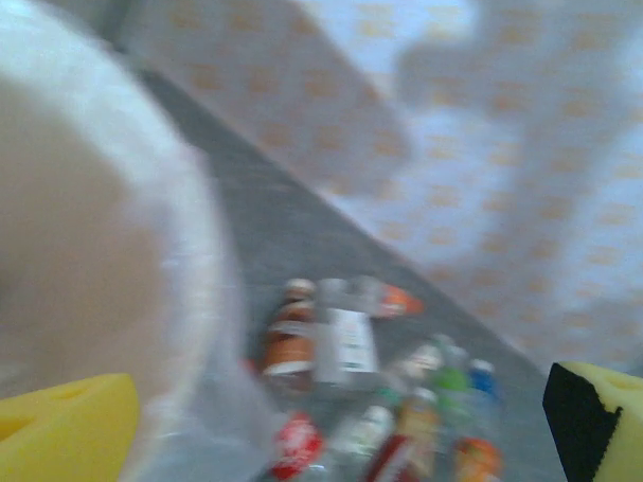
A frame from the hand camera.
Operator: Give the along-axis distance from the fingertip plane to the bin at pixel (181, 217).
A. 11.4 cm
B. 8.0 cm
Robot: A
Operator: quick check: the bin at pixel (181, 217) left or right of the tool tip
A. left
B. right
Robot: A
